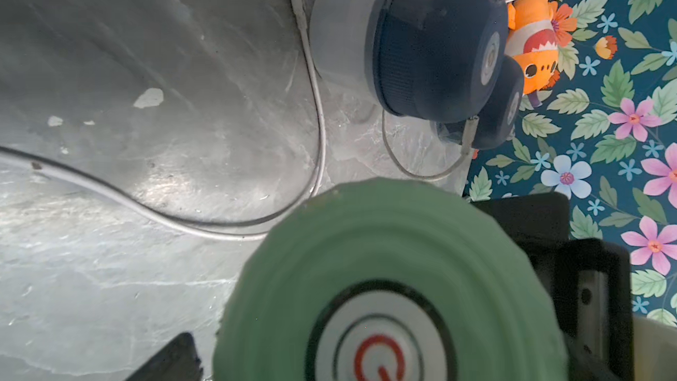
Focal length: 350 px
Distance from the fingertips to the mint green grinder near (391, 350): 2.6 cm.
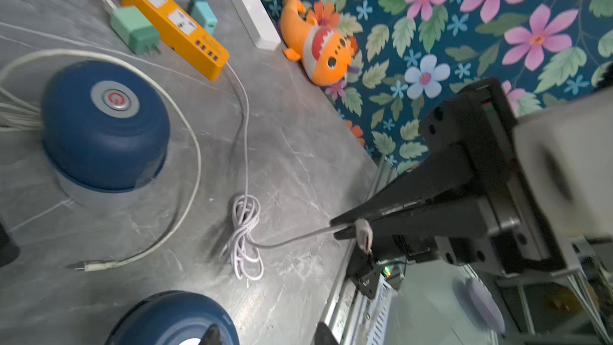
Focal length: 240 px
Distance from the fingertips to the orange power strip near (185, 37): 40.3 cm.
